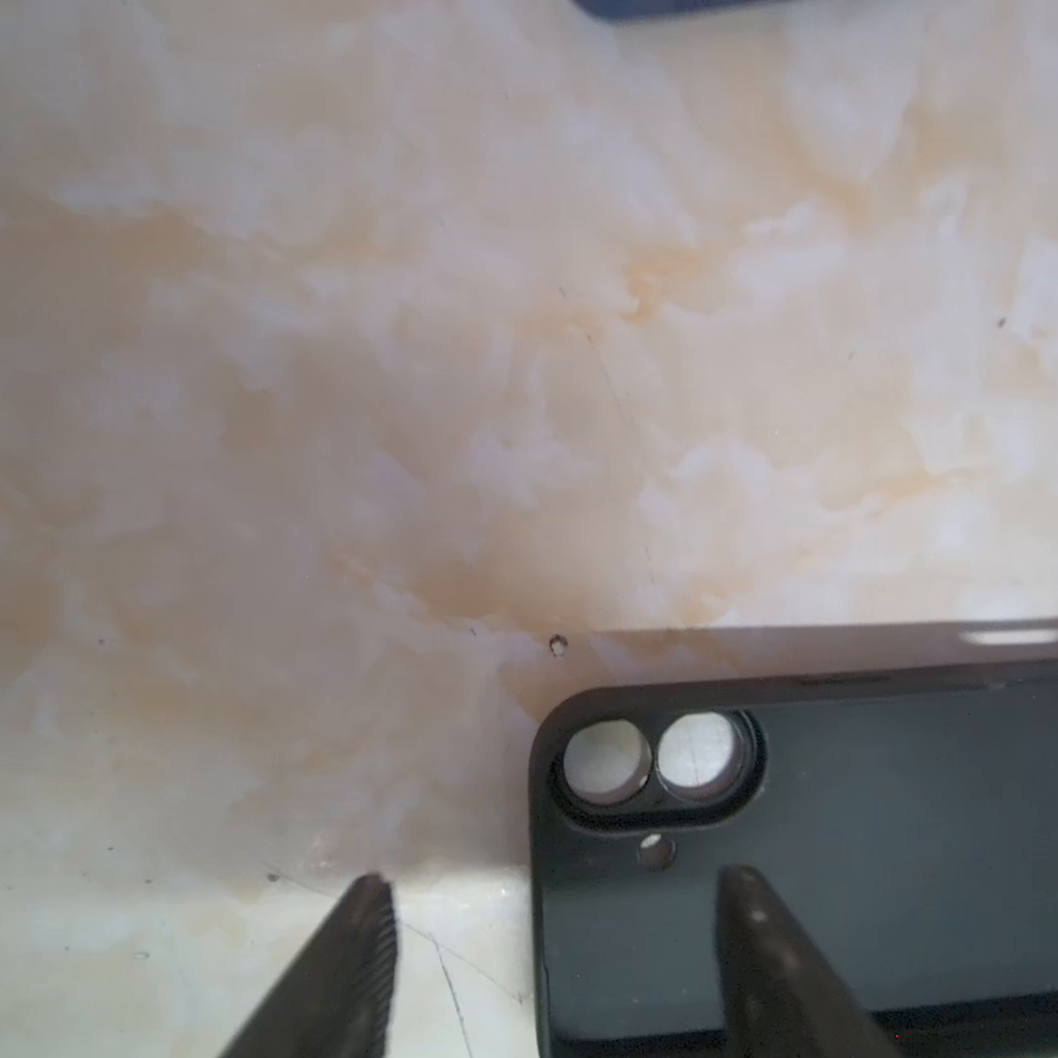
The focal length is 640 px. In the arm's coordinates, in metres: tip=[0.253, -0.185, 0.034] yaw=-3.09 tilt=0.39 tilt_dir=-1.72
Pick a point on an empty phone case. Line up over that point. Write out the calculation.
Empty phone case: pixel (916, 877)
Going straight down, the gripper lands at: (533, 830)
Error right in the image ≈ 0.076 m
Error up in the image ≈ -0.014 m
Image right, in the arm's axes = (cos(yaw), sin(yaw)) = (cos(-3.09), sin(-3.09)) = (-0.999, -0.052)
Image up, in the arm's axes = (-sin(yaw), cos(yaw)) = (0.052, -0.999)
Move = error right × image right + error up × image up = 0.076 × (-0.999, -0.052) + (-0.014) × (0.052, -0.999) = (-0.077, 0.010) m
Target = tip + move = (0.253, -0.185) + (-0.077, 0.010) = (0.176, -0.175) m
Distance to move = √((-0.077)² + 0.010²) = 0.078 m
Already lined up (within 0.02 m)? 0.078 ≥ 0.02, so no
